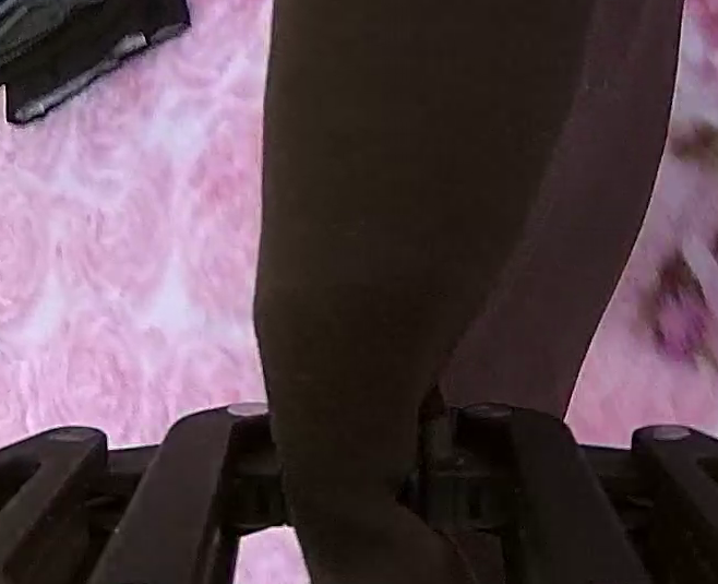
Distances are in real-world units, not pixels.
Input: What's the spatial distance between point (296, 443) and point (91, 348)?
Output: 53.2 cm
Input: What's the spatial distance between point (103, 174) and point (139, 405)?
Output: 17.8 cm
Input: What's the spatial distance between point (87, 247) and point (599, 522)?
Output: 57.8 cm
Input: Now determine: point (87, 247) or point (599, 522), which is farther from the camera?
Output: point (87, 247)
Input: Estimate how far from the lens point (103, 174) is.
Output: 59.7 cm
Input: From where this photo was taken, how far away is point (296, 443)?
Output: 10.3 cm
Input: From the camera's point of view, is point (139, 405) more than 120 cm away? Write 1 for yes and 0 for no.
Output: 0
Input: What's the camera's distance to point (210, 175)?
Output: 52.9 cm
